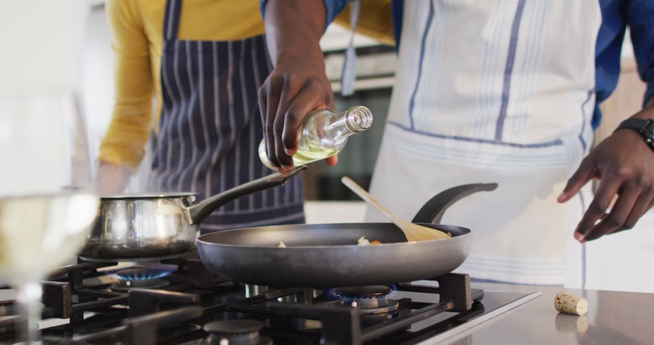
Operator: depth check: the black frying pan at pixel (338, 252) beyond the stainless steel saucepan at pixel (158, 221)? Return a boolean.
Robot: False
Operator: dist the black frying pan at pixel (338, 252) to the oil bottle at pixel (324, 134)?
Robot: ~27.0 centimetres
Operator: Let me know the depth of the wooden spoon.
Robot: It's 99.0 centimetres away.
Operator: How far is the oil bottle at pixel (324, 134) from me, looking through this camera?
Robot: That's 106.6 centimetres.
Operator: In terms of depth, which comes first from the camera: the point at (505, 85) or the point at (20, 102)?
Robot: It's the point at (20, 102).
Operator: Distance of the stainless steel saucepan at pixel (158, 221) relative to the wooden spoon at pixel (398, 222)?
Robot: Straight line: 27.9 centimetres.
